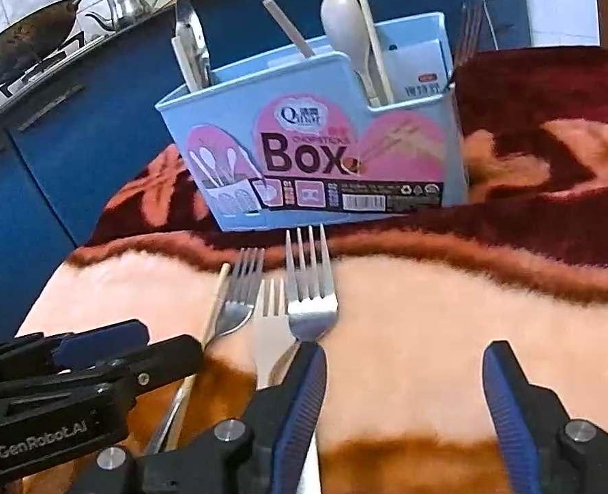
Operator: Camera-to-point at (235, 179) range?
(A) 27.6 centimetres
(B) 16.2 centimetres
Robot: (A) 27.6 centimetres
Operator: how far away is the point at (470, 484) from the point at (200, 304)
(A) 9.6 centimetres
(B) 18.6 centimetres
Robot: (B) 18.6 centimetres
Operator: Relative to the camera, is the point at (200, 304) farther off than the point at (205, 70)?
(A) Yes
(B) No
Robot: (B) No
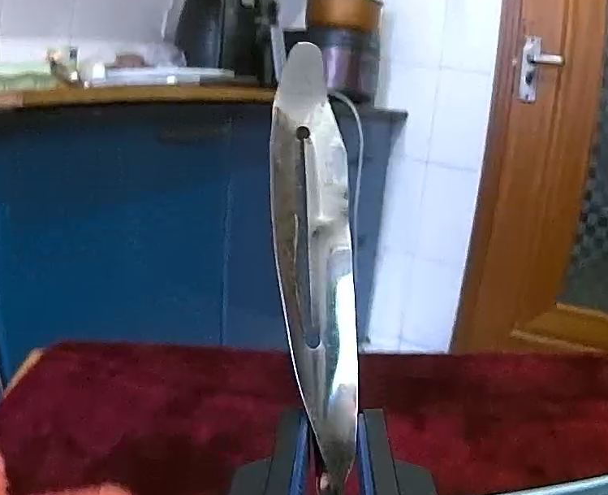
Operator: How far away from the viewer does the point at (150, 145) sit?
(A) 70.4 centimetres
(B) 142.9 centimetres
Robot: (A) 70.4 centimetres
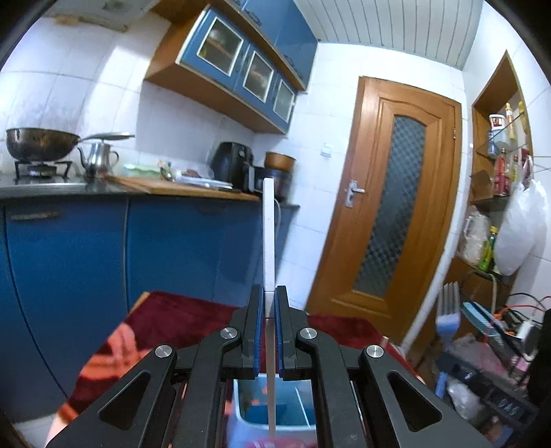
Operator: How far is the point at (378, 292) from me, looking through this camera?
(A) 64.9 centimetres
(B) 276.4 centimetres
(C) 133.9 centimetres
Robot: (C) 133.9 centimetres
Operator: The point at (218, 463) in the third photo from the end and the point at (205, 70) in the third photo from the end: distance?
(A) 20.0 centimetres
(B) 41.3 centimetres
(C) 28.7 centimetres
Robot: (C) 28.7 centimetres
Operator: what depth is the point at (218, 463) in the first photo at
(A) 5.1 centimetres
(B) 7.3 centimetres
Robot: (B) 7.3 centimetres
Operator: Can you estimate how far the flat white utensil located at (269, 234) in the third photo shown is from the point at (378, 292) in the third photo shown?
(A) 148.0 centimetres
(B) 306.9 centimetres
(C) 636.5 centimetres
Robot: (A) 148.0 centimetres
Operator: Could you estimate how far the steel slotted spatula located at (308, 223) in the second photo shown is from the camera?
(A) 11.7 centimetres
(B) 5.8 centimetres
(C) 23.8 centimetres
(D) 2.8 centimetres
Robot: (A) 11.7 centimetres
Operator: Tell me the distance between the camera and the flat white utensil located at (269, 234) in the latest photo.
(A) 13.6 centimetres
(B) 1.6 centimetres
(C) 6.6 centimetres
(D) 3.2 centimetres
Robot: (A) 13.6 centimetres
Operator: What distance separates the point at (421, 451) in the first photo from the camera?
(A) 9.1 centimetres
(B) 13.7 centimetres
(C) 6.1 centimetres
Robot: (B) 13.7 centimetres
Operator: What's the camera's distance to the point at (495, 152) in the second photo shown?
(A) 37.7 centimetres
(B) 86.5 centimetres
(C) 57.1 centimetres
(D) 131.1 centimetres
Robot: (D) 131.1 centimetres
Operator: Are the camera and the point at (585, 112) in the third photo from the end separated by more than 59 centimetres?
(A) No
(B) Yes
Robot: (A) No
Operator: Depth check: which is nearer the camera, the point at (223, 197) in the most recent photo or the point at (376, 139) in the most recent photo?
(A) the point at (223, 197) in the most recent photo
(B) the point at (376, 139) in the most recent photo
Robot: (A) the point at (223, 197) in the most recent photo
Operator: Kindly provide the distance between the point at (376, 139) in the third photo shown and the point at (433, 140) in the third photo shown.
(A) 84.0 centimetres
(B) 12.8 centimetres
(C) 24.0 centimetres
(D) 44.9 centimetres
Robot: (D) 44.9 centimetres
